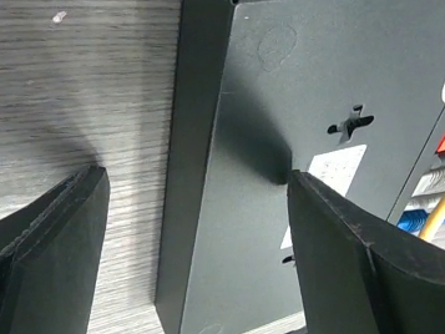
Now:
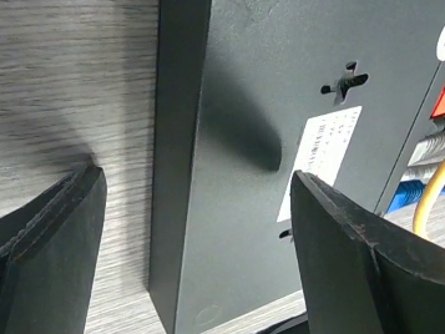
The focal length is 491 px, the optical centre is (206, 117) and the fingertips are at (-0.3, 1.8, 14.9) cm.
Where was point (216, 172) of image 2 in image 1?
[226, 199]
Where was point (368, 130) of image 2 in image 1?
[372, 165]
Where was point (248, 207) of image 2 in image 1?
[255, 233]
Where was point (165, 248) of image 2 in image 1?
[173, 264]
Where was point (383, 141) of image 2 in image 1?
[387, 175]
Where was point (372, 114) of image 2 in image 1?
[376, 151]
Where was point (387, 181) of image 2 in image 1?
[390, 210]
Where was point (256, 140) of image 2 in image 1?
[265, 172]
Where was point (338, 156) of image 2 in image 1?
[342, 189]
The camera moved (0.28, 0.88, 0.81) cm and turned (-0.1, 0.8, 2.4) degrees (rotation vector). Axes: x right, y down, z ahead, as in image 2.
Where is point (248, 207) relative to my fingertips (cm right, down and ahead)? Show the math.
In image 1: (255, 233)
Lens distortion: small
With the camera's turn undone = (255, 233) rotated by (0.1, -0.8, -2.4) degrees = (253, 230)
Parallax in y = 230 − 207 = 23 px
Pixels from centre = 230 − 117 = 113 px
Depth = (focal length × move down − pixels from centre × move ahead) / parallax = (491 × 0.88 − 113 × 0.81) / 23 = (432.08 − 91.53) / 23 = 340.55 / 23 = 14.8 cm
Right of the camera = (x − centre x) × depth / focal length = (248 − 206) × 14.8 / 491 = 1.3 cm
Down from the camera = (y − centre y) × depth / focal length = (207 − 117) × 14.8 / 491 = 2.7 cm
From the fingertips = (right, down, depth) − fingertips = (1.3, 2.7, 14.8) − (-0.3, 1.8, 14.9) = (1.6, 0.9, -0.1) cm
Is that point where the fingertips would close? yes
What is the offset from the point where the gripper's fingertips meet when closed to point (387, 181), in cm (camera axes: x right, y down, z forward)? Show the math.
In image 1: (390, 210)
Lens distortion: small
With the camera's turn undone = (390, 210) rotated by (0.1, -0.8, -2.4) degrees = (386, 201)
Parallax in y = 201 − 181 = 20 px
Pixels from centre = 201 − 117 = 84 px
Depth = (focal length × move down − pixels from centre × move ahead) / parallax = (491 × 0.88 − 84 × 0.81) / 20 = (432.08 − 68.04) / 20 = 364.04 / 20 = 18.2 cm
Right of the camera = (x − centre x) × depth / focal length = (387 − 206) × 18.2 / 491 = 6.7 cm
Down from the camera = (y − centre y) × depth / focal length = (181 − 117) × 18.2 / 491 = 2.4 cm
From the fingertips = (right, down, depth) − fingertips = (6.7, 2.4, 18.2) − (-0.3, 1.8, 14.9) = (7.0, 0.6, 3.3) cm
Is that point where the fingertips would close? no
